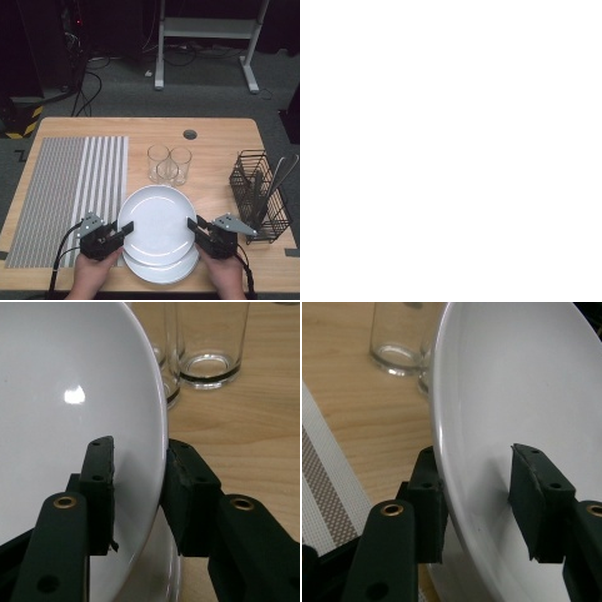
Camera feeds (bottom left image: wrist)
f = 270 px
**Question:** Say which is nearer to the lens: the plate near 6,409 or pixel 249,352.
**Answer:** The plate near 6,409 is closer to the camera.

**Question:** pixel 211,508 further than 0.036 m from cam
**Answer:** yep

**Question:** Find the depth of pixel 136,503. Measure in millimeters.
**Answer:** 94 mm, roughly.

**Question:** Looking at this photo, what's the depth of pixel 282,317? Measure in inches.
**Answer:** That's 12.7 in.

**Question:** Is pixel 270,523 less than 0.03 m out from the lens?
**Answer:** nope

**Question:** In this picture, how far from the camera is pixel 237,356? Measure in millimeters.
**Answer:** Approximately 235 mm.

